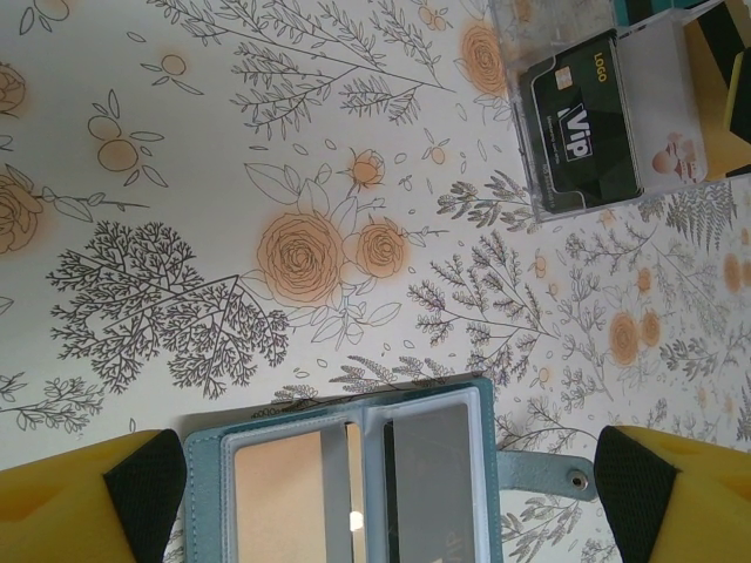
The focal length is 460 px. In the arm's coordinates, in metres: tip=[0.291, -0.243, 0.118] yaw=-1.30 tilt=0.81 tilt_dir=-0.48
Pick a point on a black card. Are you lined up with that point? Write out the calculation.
Black card: at (581, 135)
Going straight down, the gripper lands at: (234, 395)
Error right in the image ≈ 0.188 m
Error up in the image ≈ 0.136 m
Image right, in the arm's axes = (cos(yaw), sin(yaw)) = (cos(-1.30), sin(-1.30)) = (0.267, -0.964)
Image up, in the arm's axes = (-sin(yaw), cos(yaw)) = (0.964, 0.267)
Move = error right × image right + error up × image up = 0.188 × (0.267, -0.964) + 0.136 × (0.964, 0.267) = (0.181, -0.145) m
New position = tip + move = (0.291, -0.243) + (0.181, -0.145) = (0.472, -0.388) m
Length of the move = √(0.181² + (-0.145)²) = 0.232 m
Lined up (within 0.02 m)? 0.232 ≥ 0.02, so no
